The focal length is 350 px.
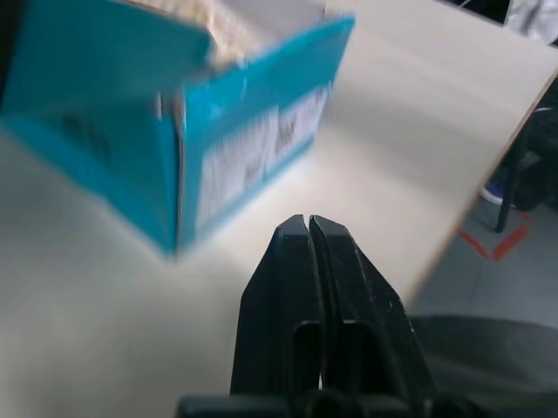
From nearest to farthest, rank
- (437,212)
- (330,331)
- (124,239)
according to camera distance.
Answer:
(330,331) < (124,239) < (437,212)

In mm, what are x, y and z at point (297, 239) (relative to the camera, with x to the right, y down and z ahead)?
(4, 6, 76)

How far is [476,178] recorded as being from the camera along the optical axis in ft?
0.823

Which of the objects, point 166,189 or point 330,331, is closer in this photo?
point 330,331

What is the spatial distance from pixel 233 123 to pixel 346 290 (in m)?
0.094

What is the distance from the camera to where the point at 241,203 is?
186 millimetres

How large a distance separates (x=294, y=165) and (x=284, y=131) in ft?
0.132

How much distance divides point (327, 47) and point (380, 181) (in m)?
0.093

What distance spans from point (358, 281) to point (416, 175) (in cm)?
19.4

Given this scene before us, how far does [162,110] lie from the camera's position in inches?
4.24

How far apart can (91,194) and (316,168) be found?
0.131 metres

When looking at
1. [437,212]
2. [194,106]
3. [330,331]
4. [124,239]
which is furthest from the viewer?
[437,212]

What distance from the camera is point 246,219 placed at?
0.184m

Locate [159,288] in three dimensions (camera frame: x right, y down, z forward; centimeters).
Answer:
(-5.2, 3.4, 14.8)

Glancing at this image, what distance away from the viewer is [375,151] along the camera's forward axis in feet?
0.813

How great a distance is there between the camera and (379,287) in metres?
0.067

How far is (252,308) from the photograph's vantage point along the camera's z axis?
0.069 meters

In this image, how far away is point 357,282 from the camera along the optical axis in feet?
0.217

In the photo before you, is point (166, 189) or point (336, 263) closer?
point (336, 263)

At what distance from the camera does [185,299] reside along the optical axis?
0.148 m

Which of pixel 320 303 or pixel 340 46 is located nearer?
pixel 320 303

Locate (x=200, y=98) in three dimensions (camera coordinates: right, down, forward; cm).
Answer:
(-2.6, -3.7, 11.3)

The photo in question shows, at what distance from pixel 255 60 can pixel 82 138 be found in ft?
0.267
